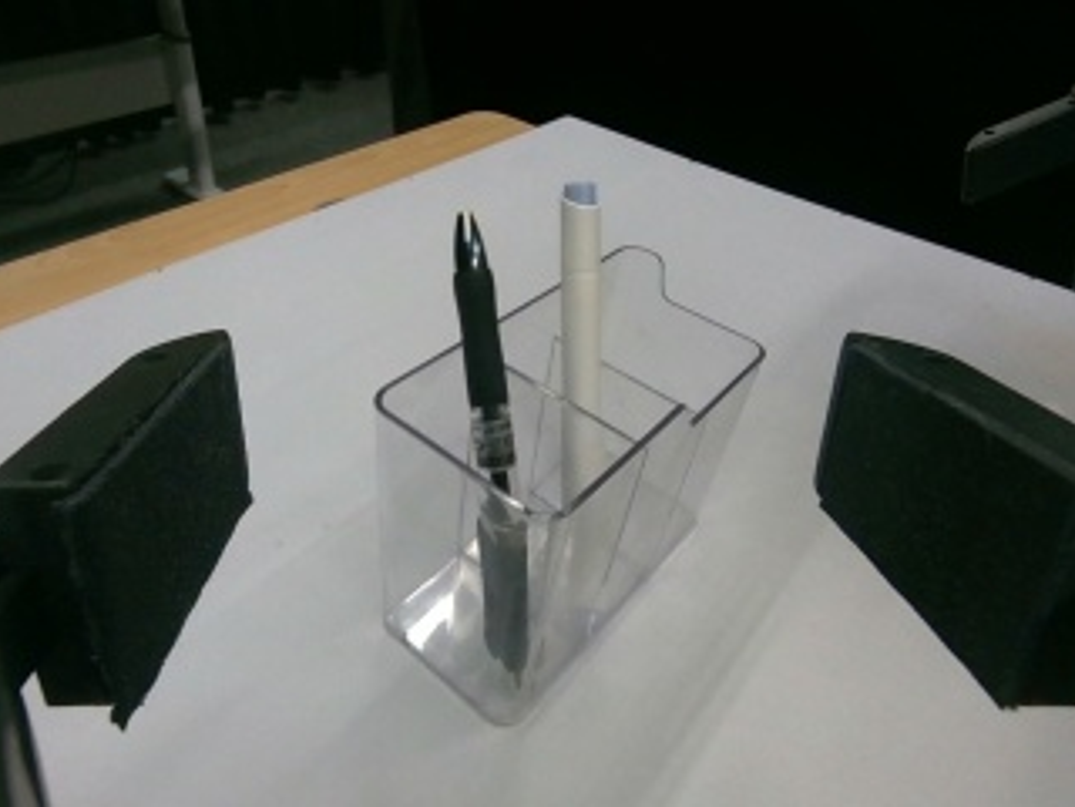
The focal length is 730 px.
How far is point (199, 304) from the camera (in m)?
0.399
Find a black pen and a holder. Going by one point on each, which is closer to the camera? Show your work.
Black pen: pixel (492, 438), depth ~ 21.2 cm
Holder: pixel (512, 566), depth ~ 18.2 cm
Compare the depths: 18.2 < 21.2
Closer: holder
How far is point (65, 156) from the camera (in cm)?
208.4
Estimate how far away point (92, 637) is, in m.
0.069
